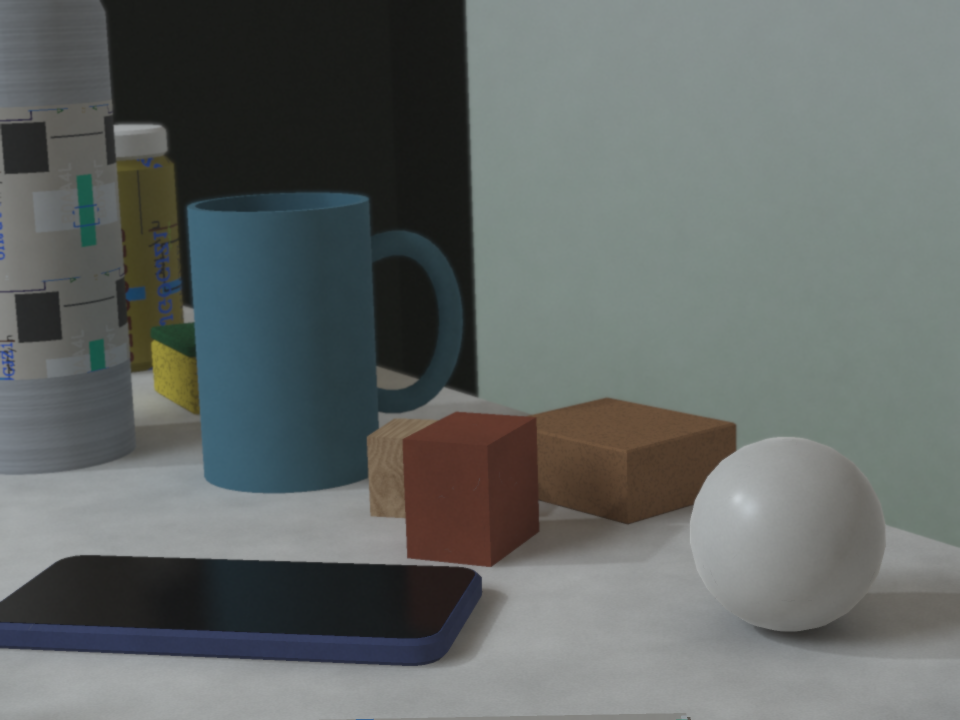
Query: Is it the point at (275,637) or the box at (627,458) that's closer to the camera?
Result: The point at (275,637).
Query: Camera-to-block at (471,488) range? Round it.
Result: Around 59 cm.
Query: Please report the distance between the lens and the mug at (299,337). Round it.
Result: Around 68 cm.
